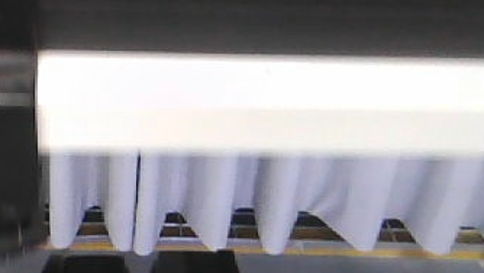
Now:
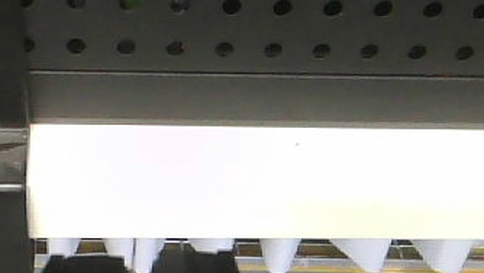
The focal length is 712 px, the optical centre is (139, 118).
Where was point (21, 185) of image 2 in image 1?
[31, 99]
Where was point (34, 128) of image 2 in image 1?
[41, 57]
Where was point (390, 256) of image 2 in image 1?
[383, 239]
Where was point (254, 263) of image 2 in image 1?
[251, 246]
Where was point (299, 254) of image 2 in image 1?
[294, 237]
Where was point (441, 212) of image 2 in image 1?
[389, 125]
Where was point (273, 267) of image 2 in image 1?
[269, 247]
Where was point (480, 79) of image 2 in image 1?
[422, 10]
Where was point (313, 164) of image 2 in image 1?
[280, 84]
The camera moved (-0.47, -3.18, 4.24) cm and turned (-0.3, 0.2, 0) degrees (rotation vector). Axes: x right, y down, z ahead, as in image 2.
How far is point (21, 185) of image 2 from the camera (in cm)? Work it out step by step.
Same point in image 1: (31, 99)
Lens distortion: small
Corrected for the turn = (31, 99) rotated by (0.3, -0.2, 0) degrees = (28, 95)
Shift in y = 95 - 185 = -90 px
Pixels from centre = 95 - 118 = -23 px
Depth = (focal length * move down - pixels from centre * move ahead) / shift = (712 * (-3.18) - (-23) * 4.24) / (-90) = (-2264.16 - (-97.52)) / (-90) = -2166.64 / (-90) = 24.1 cm
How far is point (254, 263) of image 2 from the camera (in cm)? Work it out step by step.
Same point in image 1: (251, 246)
Lens distortion: small
Corrected for the turn = (251, 246) rotated by (0.3, -0.2, 0) degrees = (248, 242)
Shift in y = 242 - 263 = -21 px
Pixels from centre = 242 - 118 = 124 px
Depth = (focal length * move down - pixels from centre * move ahead) / shift = (712 * (-3.18) - 124 * 4.24) / (-21) = (-2264.16 - 525.76) / (-21) = -2789.92 / (-21) = 132.9 cm
